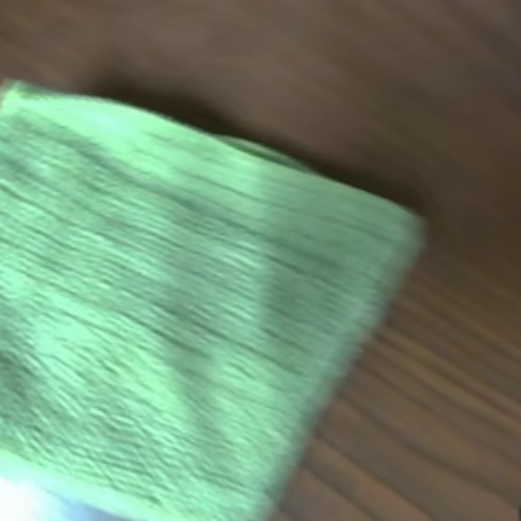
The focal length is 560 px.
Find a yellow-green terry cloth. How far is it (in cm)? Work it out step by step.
Pixel: (127, 315)
Endpoints: (54, 485), (204, 131)
Apparent size = √((204 - 54)² + (485 - 131)²) = 384 px
True size ≈ 12.8 cm
Distance from the camera = focal length · true size / apparent size = 560 · 12.8 / 384 = 18.7 cm
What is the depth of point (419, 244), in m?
0.226
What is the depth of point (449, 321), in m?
0.228
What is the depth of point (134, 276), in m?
0.188
